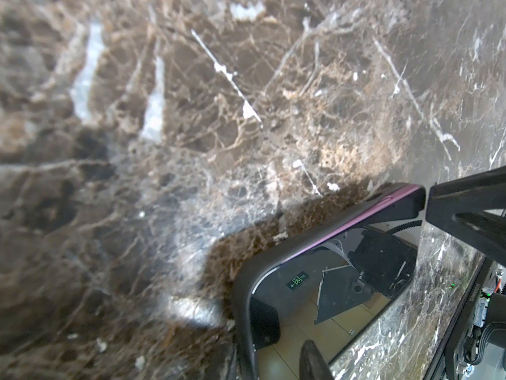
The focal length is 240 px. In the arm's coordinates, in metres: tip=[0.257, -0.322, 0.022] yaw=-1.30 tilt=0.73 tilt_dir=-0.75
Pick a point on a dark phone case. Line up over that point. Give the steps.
Dark phone case: pixel (243, 300)
Where the gripper would land: (265, 357)
Offset right in the picture ≈ -0.010 m
Offset up in the picture ≈ 0.025 m
Picture right, in the arm's axes = (cos(yaw), sin(yaw)) = (cos(-1.30), sin(-1.30)) = (0.267, -0.964)
Picture up, in the arm's axes = (-sin(yaw), cos(yaw)) = (0.964, 0.267)
Move = offset right × picture right + offset up × picture up = -0.010 × (0.267, -0.964) + 0.025 × (0.964, 0.267) = (0.021, 0.016) m
Goal = tip + move = (0.257, -0.322) + (0.021, 0.016) = (0.278, -0.306) m
Distance to move = √(0.021² + 0.016²) = 0.026 m
Lined up before moving (within 0.02 m)? 0.026 ≥ 0.02, so no
